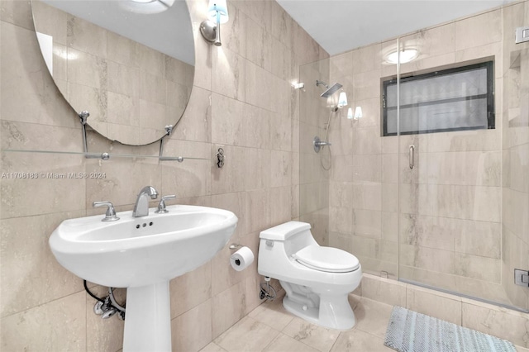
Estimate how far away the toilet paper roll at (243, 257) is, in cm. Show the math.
Opposite edges: (231, 266), (252, 251)
Real span ≈ 15.0 cm
Span in pixels = √((252 − 231)² + (266 − 251)²) = 26 px
Focal length ≈ 250 px
Depth = focal length × real span ÷ span in pixels = 250 × 15.0 ÷ 26 = 144.2 cm
